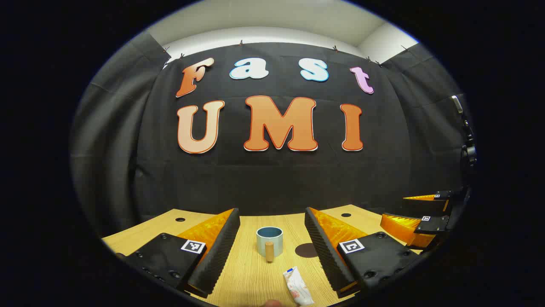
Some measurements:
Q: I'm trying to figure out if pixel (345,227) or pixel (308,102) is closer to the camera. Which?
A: Pixel (345,227), by the look of it.
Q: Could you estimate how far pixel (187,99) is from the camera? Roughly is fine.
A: Roughly 61 centimetres.
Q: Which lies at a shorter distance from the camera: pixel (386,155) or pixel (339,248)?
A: Pixel (339,248), it seems.
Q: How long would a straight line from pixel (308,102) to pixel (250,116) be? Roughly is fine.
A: Roughly 31 centimetres.
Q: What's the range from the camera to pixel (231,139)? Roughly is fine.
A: Estimated at 64 centimetres.
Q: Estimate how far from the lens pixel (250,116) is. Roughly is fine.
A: Somewhere near 64 centimetres.
